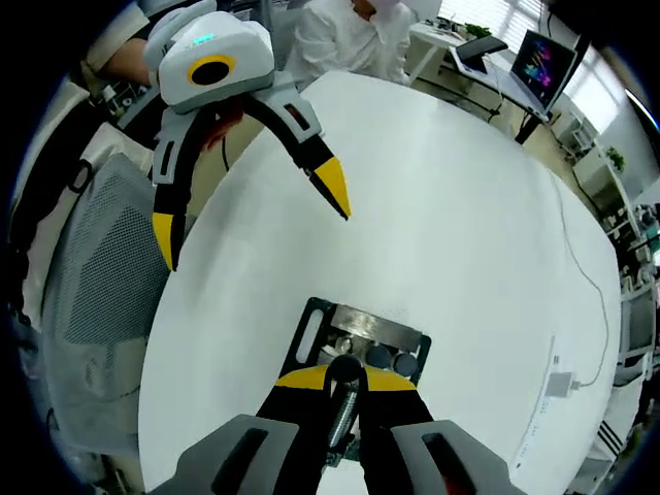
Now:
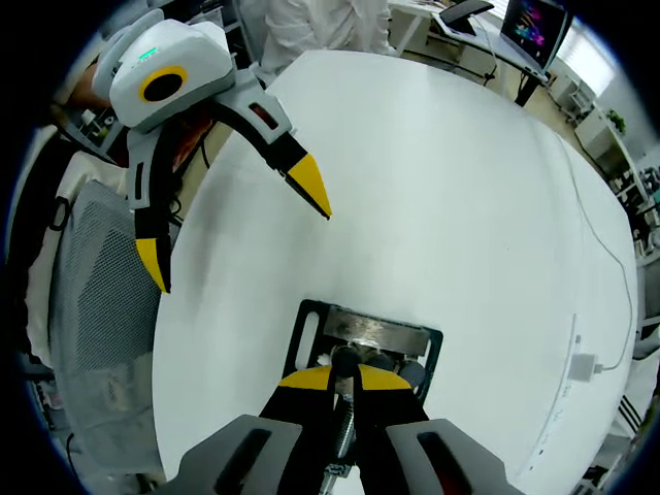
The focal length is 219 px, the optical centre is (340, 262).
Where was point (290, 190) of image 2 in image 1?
[302, 199]
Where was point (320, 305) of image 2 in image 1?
[325, 304]
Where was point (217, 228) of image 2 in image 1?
[230, 226]
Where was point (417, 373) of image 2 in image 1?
[409, 364]
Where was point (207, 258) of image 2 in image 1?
[218, 253]
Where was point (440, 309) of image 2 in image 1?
[431, 316]
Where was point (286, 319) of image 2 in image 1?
[290, 315]
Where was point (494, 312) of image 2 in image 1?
[479, 322]
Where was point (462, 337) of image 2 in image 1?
[451, 343]
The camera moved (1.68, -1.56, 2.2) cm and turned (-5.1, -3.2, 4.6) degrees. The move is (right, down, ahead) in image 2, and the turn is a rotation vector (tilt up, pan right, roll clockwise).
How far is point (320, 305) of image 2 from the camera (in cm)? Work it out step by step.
Match in image 1: (325, 304)
Lens distortion: small
With the camera's turn undone = (325, 304) rotated by (5.1, 3.2, -4.6) degrees = (340, 285)
Disparity in x = 340 - 320 = 20 px
Pixels from centre = 340 - 340 = 0 px
Depth = (focal length × move right - pixels from centre × move ahead) / disparity = (219 × 1.68 - 0 × 2.2) / 20 = (367.92 - 0) / 20 = 367.92 / 20 = 18.4 cm
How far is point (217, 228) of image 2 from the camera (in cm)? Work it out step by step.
Match in image 1: (230, 226)
Lens distortion: too large to triangulate
Estimated depth ≈ 21.9 cm
